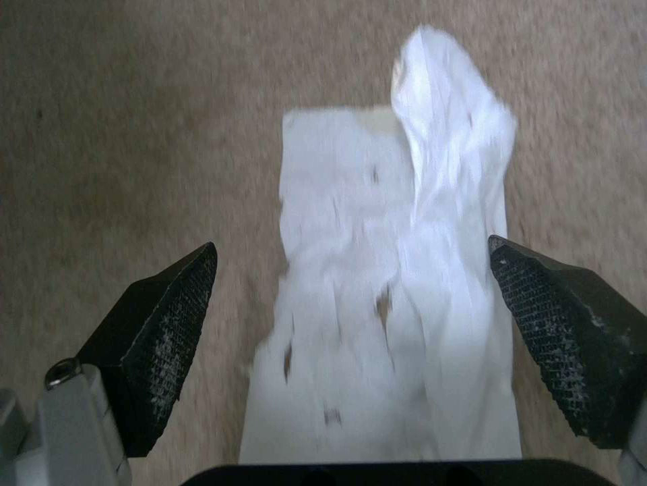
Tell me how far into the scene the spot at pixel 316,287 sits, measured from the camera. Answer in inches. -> 6.4
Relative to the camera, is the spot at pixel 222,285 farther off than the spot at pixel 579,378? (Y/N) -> Y
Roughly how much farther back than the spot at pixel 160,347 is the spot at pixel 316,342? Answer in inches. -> 2.8
